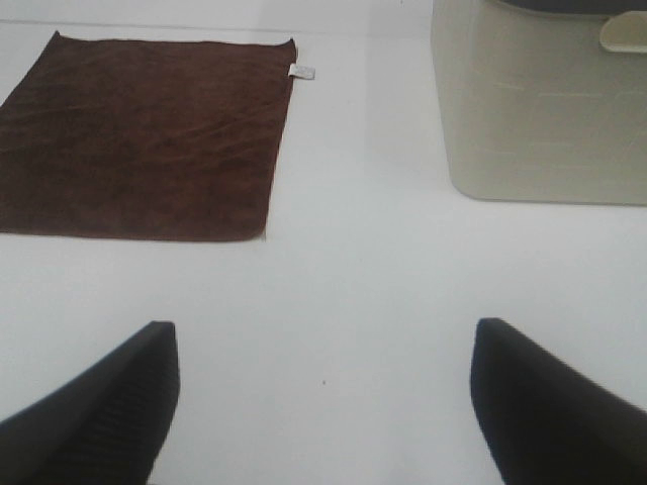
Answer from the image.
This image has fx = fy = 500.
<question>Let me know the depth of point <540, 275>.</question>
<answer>43.2 cm.</answer>
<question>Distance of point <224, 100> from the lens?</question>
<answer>59.1 cm.</answer>
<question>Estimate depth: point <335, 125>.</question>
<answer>56.3 cm.</answer>
